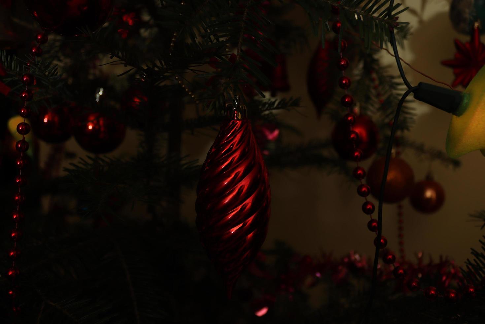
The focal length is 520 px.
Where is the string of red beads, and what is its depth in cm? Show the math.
Position in the image: (366, 189)
Edges: (332, 7), (431, 299)
Span in the image = √((431 − 332)² + (299 − 7)²) = 308 px
Physical span ≈ 24.3 cm
Depth = focal length × physical span ÷ span in the image = 520 × 24.3 ÷ 308 = 41.0 cm
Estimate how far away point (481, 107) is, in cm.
35.1
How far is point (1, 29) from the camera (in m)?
0.473
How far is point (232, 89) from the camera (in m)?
0.359
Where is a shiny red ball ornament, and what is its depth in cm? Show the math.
Position in the image: (233, 198)
Edges: (229, 295), (235, 108)
Span in the image = √((235 − 229)² + (295 − 108)²) = 187 px
Physical span ≈ 12.9 cm
Depth = focal length × physical span ÷ span in the image = 520 × 12.9 ÷ 187 = 35.9 cm
